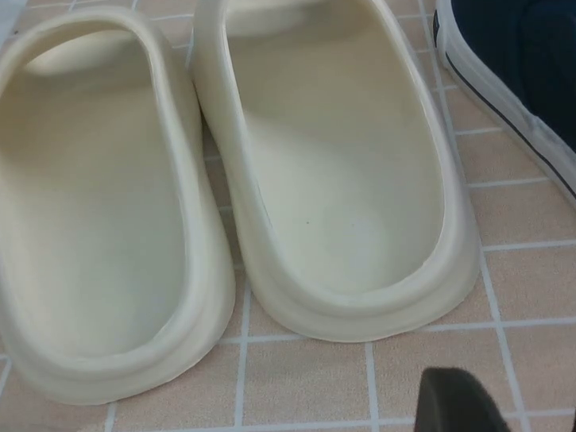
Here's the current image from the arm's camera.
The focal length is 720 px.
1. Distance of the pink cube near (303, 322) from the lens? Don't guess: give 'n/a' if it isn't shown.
n/a
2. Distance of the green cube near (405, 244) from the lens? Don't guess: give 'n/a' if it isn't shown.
n/a
